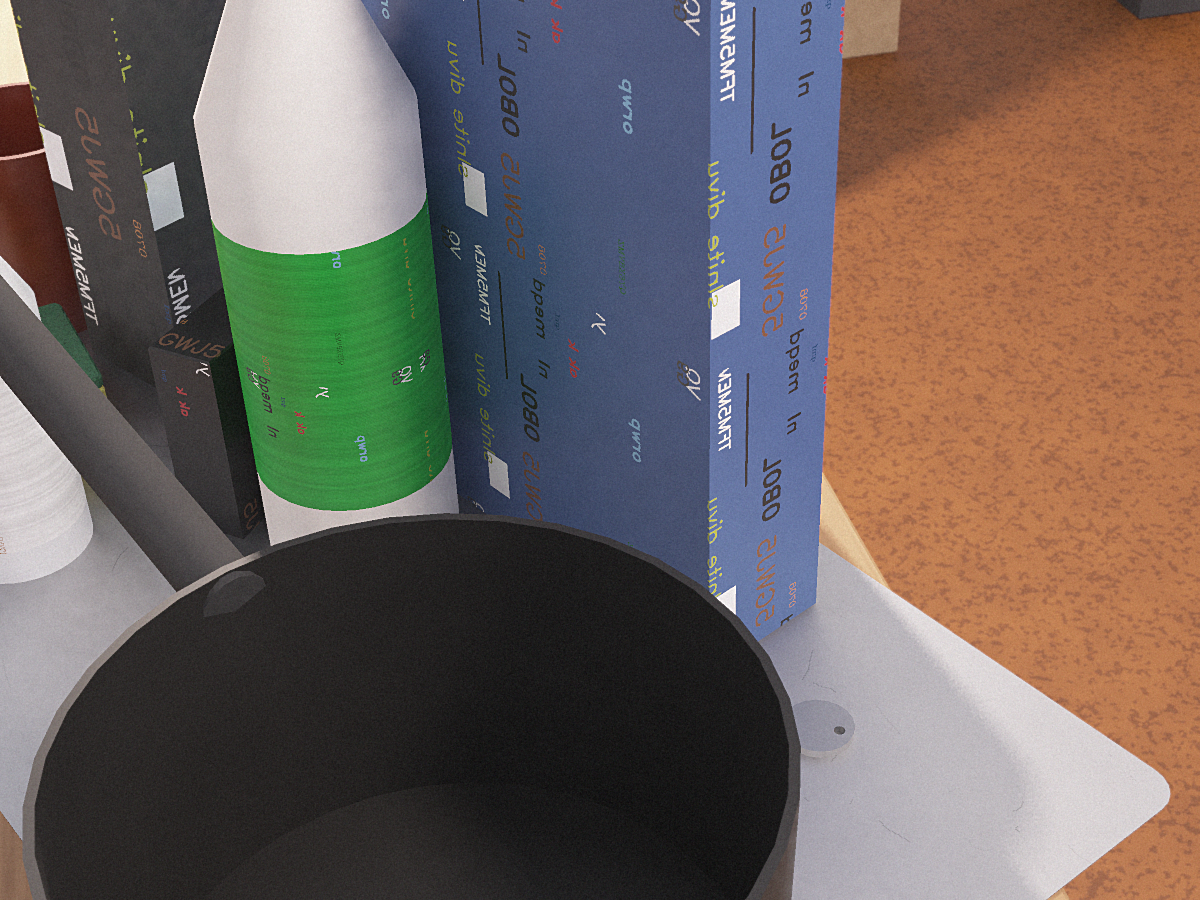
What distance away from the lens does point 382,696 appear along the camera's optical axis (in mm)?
589

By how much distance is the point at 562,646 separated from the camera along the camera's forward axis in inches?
22.56

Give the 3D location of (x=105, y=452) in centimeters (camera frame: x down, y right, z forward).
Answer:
(0.1, -15.4, 56.9)

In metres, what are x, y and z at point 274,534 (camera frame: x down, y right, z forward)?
(0.033, -0.126, 0.709)

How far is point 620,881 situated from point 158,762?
14.9 cm

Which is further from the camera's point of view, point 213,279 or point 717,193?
point 213,279

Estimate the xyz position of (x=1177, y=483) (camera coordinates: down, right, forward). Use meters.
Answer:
(0.037, 0.634, 2.007)

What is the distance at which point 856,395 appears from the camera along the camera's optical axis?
7.096ft

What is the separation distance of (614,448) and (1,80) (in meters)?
0.620

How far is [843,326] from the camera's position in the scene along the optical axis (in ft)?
7.497

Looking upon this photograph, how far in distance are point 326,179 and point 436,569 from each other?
0.137 meters

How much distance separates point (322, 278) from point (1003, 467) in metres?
1.523

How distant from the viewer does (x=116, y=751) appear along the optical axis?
1.705 ft

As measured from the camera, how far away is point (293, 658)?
1.861ft

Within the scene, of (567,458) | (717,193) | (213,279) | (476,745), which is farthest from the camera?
(213,279)

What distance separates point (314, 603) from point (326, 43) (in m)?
0.180

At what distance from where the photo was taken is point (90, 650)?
0.682 metres

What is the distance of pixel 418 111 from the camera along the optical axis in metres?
0.630

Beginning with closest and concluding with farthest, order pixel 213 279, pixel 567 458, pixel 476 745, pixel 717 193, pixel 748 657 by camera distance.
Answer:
pixel 748 657
pixel 717 193
pixel 476 745
pixel 567 458
pixel 213 279

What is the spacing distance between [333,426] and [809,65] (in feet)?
0.722

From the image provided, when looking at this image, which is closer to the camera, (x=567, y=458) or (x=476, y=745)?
(x=476, y=745)

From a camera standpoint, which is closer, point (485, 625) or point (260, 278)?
point (485, 625)

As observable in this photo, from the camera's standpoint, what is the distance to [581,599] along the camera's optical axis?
558 mm
